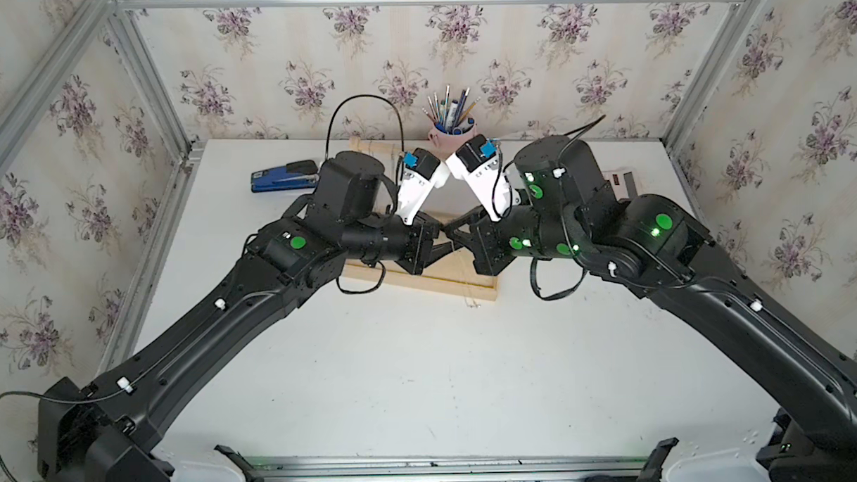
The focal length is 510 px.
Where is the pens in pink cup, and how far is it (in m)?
(451, 116), 1.137 m
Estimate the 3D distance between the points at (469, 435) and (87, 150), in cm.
82.4
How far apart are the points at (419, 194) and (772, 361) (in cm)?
37.8
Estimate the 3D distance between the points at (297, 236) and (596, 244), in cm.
29.6
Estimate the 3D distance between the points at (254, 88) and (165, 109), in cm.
20.2
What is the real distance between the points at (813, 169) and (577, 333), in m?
0.482
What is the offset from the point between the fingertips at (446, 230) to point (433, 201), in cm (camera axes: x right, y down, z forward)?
-1.7, -3.8, -3.0
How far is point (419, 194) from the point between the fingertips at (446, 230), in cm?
6.6
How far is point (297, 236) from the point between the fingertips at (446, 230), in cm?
20.4
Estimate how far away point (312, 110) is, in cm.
119.2
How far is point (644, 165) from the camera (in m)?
1.216
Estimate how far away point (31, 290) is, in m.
0.786
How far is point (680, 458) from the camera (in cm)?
63.2
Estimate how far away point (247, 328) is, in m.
0.567
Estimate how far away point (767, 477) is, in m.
0.466
